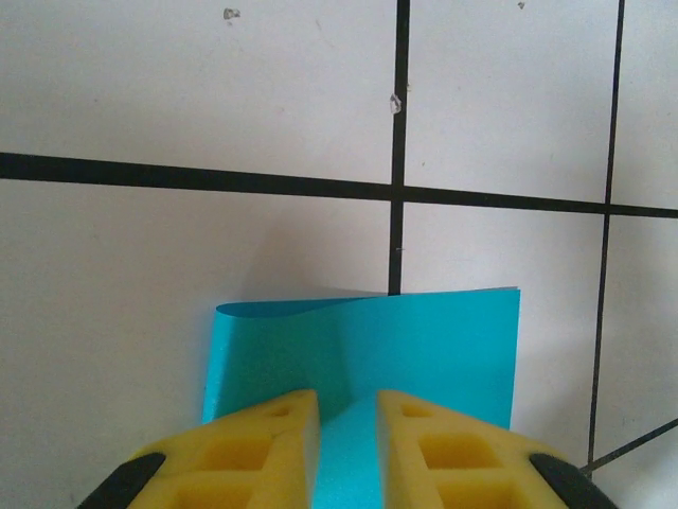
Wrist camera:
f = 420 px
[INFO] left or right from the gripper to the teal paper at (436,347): right
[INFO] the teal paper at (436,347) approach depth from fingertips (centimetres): 2.1
